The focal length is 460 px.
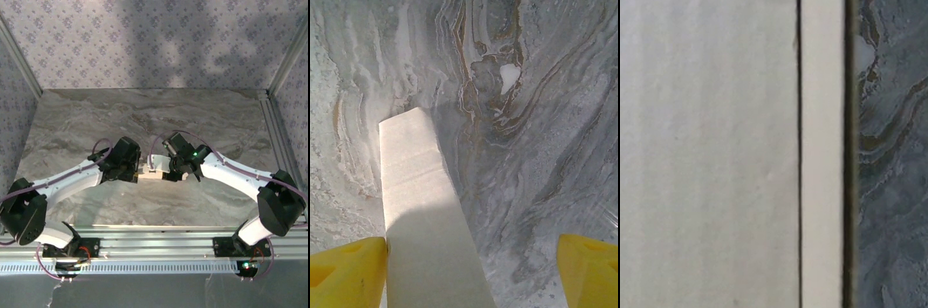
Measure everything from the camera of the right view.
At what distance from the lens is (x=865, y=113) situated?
0.23 metres

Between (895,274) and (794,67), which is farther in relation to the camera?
(895,274)

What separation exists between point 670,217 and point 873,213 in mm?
179

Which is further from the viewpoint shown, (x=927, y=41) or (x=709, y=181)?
(x=927, y=41)

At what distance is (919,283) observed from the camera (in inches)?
9.16

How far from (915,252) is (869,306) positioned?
1.40 inches

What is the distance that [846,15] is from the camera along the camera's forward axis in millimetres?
56

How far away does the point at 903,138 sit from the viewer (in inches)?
9.30

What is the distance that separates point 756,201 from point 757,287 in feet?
0.04

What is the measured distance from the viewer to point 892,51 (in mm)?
238

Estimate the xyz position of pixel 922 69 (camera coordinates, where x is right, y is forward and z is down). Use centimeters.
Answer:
(7.1, 24.4, -4.0)

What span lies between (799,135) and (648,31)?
0.02 m

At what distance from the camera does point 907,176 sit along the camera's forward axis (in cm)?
23.5

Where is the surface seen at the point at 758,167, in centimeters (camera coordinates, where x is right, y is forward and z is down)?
(-0.2, 5.8, 0.2)

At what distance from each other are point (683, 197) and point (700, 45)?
0.02m

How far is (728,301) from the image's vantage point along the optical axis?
0.188ft

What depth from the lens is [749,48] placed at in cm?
5.9

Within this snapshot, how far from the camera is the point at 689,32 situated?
0.194ft

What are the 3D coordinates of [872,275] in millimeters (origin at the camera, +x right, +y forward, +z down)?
(46, 222, 58)

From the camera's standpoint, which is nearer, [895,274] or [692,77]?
[692,77]
